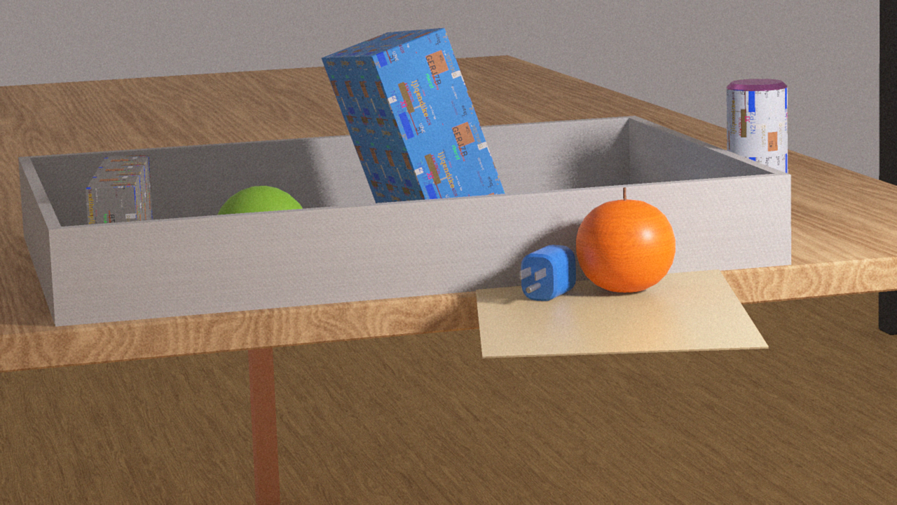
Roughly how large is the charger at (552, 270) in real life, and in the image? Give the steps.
Actual size ≈ 4.8 cm
Endpoints: (522, 286), (575, 259)
Size in pixels = sqrt((575 - 522)^2 + (286 - 259)^2) = 59 px
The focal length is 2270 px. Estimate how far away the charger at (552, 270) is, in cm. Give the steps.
Depth = focal length * actual size / size in pixels = 2270 * 4.8 / 59 = 184.7 cm
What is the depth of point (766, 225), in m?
1.85
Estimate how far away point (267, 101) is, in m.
3.06
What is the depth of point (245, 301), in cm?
176.2
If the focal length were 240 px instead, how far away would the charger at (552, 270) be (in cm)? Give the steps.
Depth = focal length * actual size / size in pixels = 240 * 4.8 / 59 = 19.5 cm
